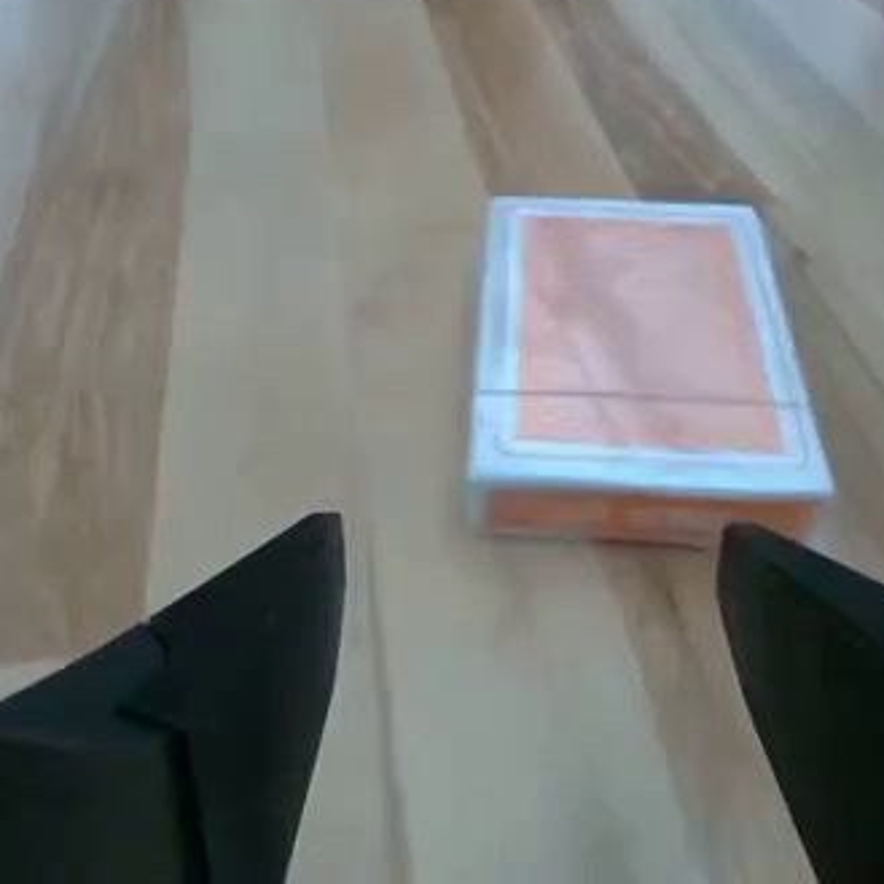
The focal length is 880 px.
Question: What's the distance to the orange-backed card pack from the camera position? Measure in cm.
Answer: Somewhere near 16.5 cm.

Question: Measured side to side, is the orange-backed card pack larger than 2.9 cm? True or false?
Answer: True.

